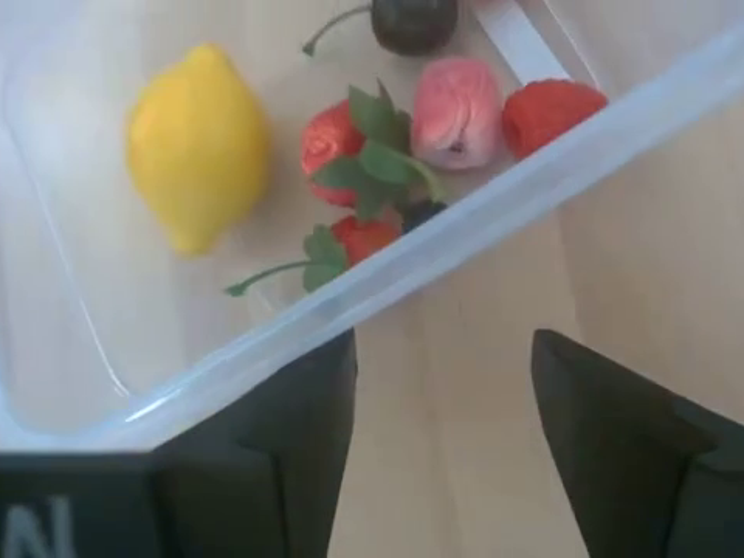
The Euclidean distance from the gripper fingertips to the yellow lemon at (197, 146) is 8.9 centimeters.
